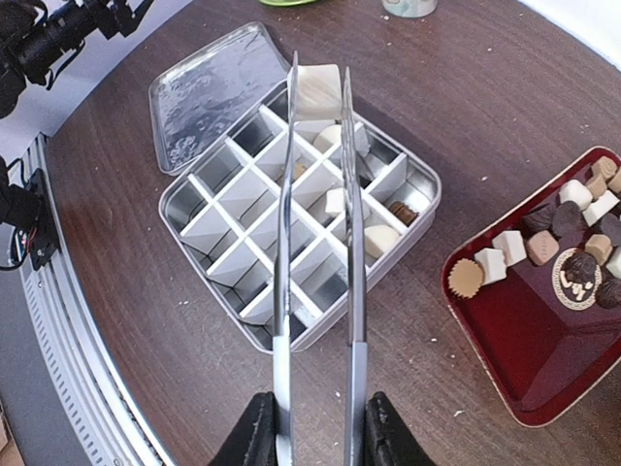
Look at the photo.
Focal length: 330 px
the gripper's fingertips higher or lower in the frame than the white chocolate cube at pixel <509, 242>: Lower
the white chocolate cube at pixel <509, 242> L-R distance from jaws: 0.152 metres to the right
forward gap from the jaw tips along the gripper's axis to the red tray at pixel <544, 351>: 0.096 metres
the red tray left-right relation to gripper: Right
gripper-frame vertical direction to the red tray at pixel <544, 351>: Down
